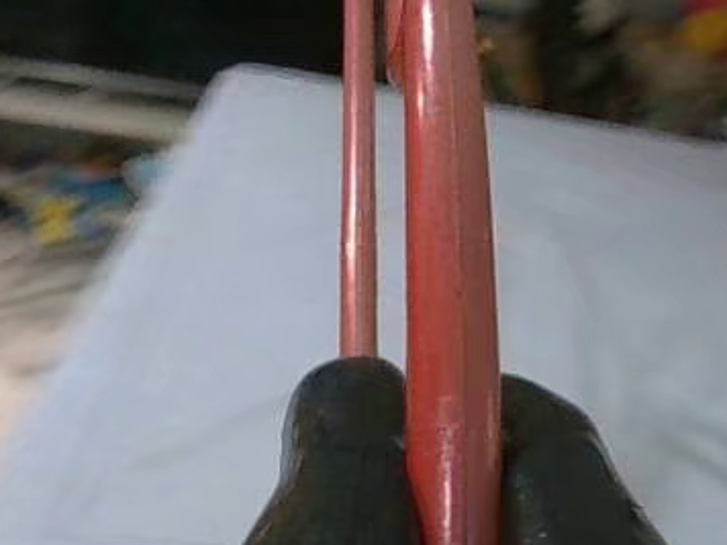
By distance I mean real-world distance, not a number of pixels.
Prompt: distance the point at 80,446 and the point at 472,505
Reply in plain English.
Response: About 0.223m.

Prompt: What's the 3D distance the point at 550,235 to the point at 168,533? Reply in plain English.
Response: ~0.374m

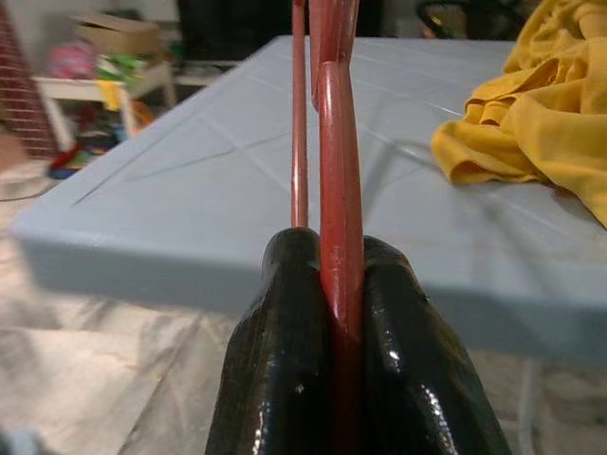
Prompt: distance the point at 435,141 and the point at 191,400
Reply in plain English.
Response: About 0.843m.

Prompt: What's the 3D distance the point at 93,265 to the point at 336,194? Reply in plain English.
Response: ~0.170m

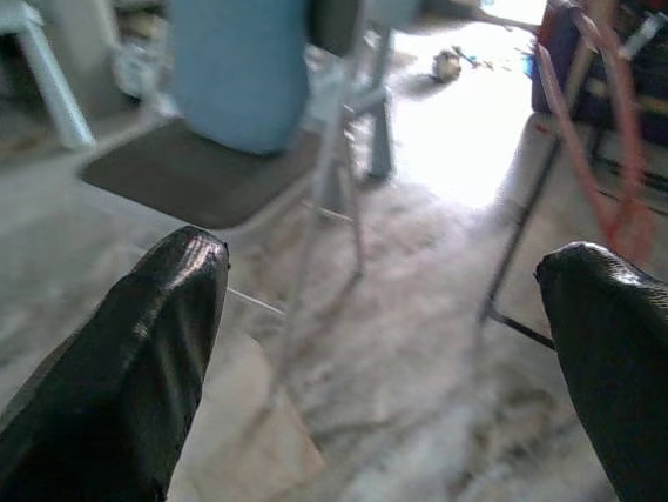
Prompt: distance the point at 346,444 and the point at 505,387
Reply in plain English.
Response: About 0.326m.

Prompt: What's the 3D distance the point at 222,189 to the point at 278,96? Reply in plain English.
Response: ~0.172m

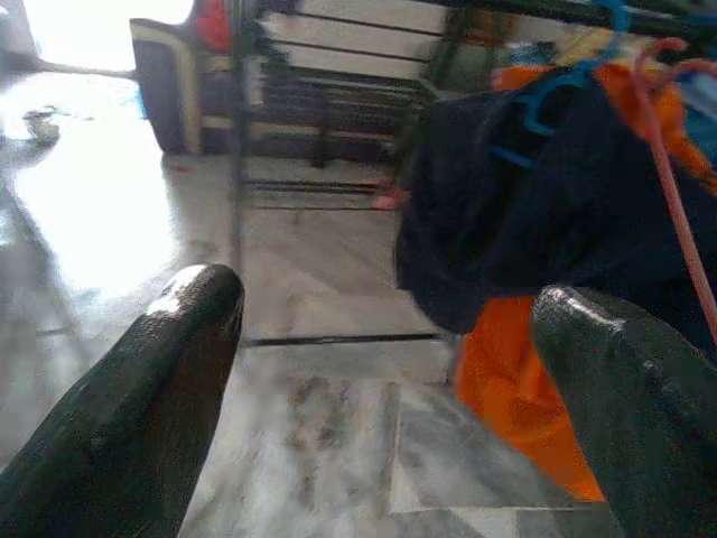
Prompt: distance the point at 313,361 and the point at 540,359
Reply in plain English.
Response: About 1.012m.

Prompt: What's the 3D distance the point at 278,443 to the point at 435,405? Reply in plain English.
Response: ~0.360m

